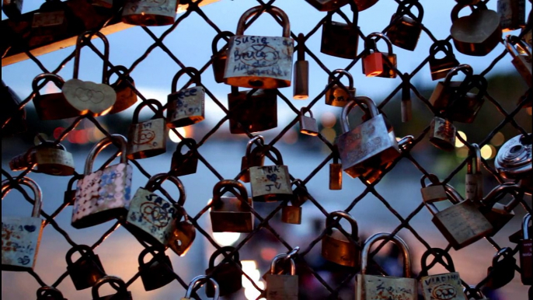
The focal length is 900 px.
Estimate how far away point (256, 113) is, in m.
0.693
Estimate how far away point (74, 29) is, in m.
0.724
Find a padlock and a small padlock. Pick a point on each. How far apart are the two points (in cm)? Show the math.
Padlock: at (102, 188), depth ≈ 63.8 cm
Small padlock: at (259, 55), depth ≈ 65.2 cm
Offset across the image ≈ 14.6 cm
Depth offset = 65.2 − 63.8 = 1.4 cm
Distance = √(offset across the image² + depth offset²) = √(14.6² + 1.4²) = 14.7 cm
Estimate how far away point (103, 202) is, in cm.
63.1
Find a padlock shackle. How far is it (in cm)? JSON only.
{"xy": [269, 11], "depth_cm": 70.2}
